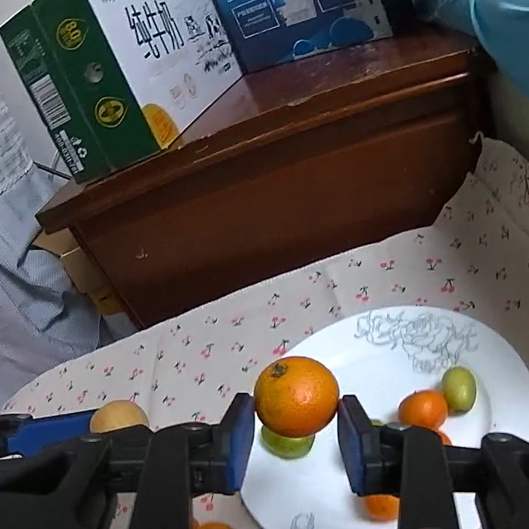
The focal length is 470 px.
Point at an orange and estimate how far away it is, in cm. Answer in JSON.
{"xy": [294, 390], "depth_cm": 14.0}
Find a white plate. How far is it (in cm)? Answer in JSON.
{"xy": [388, 353], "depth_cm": 34.6}
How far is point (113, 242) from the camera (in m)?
0.492
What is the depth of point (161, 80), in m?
0.424
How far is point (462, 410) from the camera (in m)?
0.273
